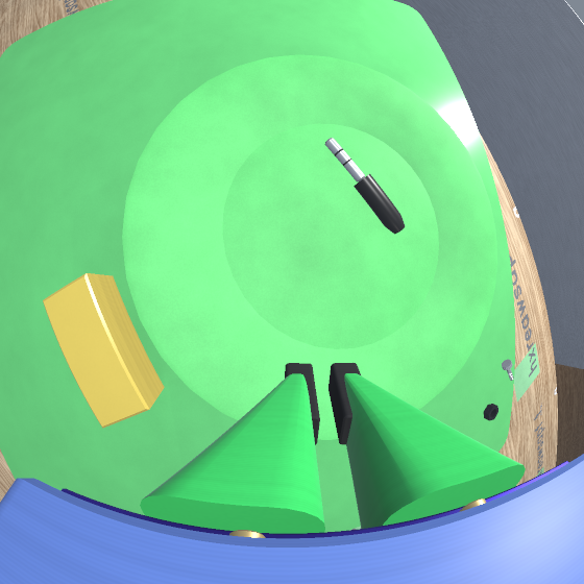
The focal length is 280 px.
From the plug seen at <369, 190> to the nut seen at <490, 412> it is 7.9 inches.
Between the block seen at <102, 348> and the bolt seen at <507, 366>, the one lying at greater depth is the bolt.
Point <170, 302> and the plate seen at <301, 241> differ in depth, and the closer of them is point <170, 302>.
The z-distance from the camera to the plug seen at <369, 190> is 5.7 inches.
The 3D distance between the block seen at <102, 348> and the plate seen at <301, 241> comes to 4.4 inches.
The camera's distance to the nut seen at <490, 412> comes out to 7.1 inches.
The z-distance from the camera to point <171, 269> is 5.0 inches.
